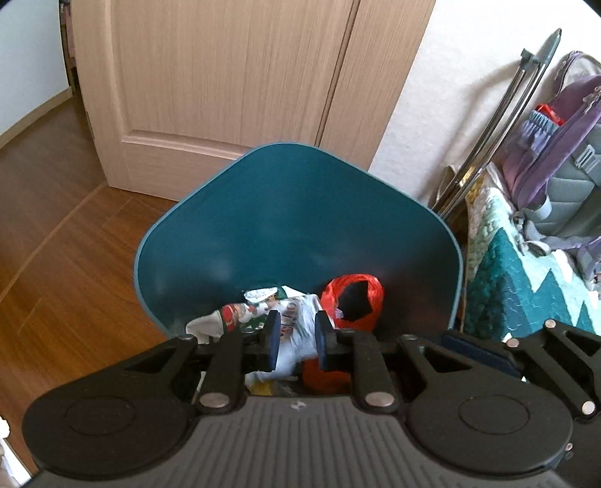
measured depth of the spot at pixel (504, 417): 42mm
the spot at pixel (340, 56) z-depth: 413mm
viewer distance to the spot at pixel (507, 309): 298mm
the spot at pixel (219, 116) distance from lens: 554mm
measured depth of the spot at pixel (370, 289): 342mm
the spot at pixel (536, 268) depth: 359mm
